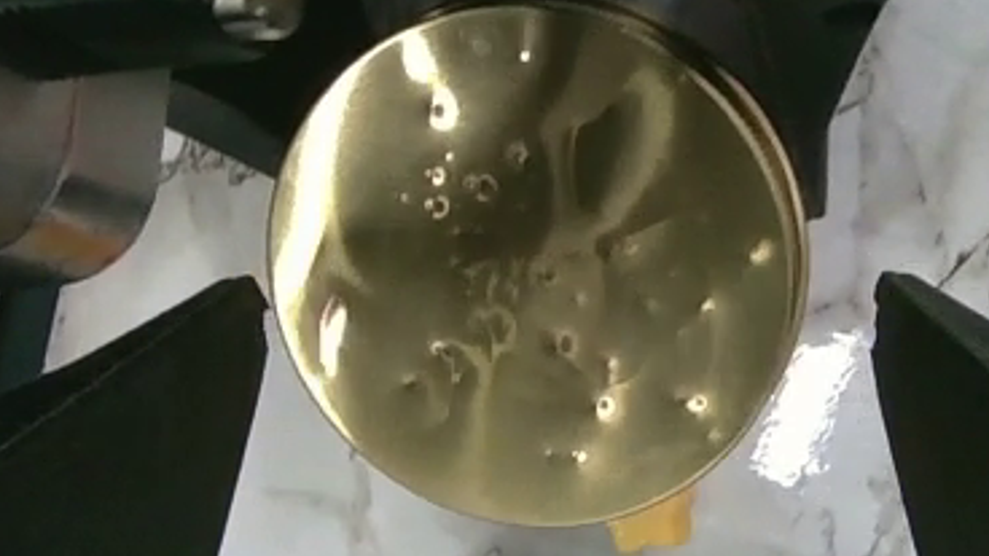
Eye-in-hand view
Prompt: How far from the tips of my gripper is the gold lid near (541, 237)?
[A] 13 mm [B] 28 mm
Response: [A] 13 mm

